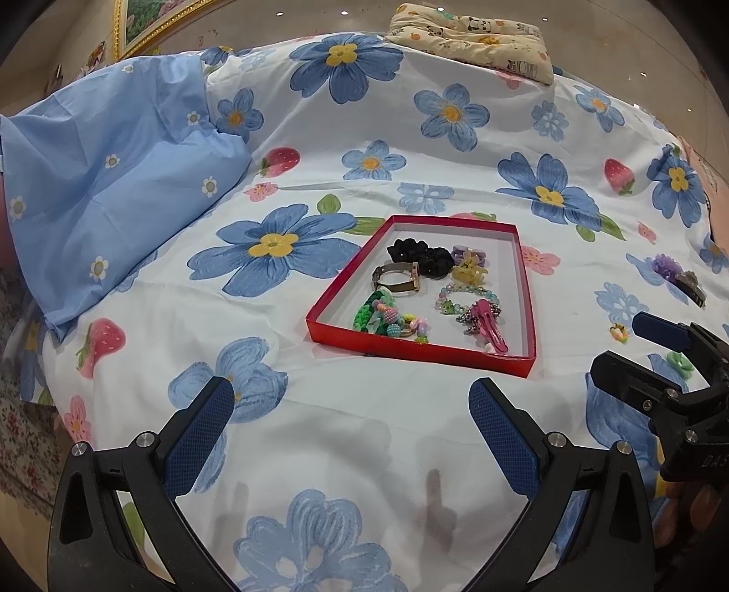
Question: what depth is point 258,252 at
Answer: I'd estimate 16.7 in.

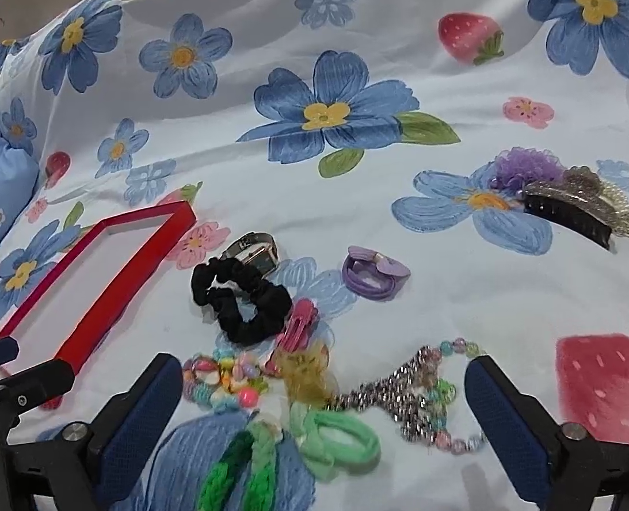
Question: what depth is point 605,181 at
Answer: I'd estimate 11.5 in.

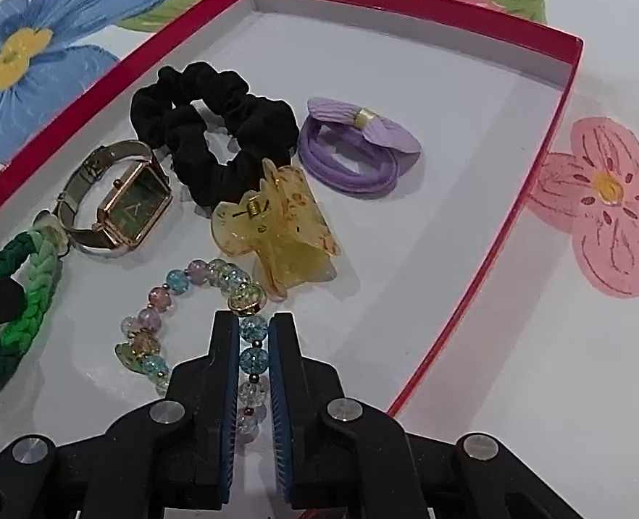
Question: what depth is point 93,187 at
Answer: I'd estimate 7.7 in.

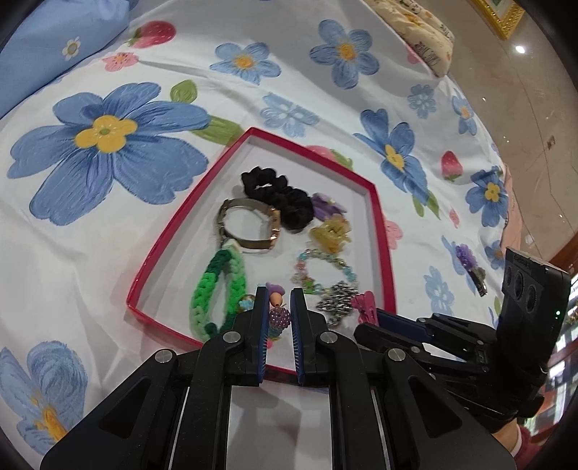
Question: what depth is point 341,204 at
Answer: I'd estimate 11.9 in.

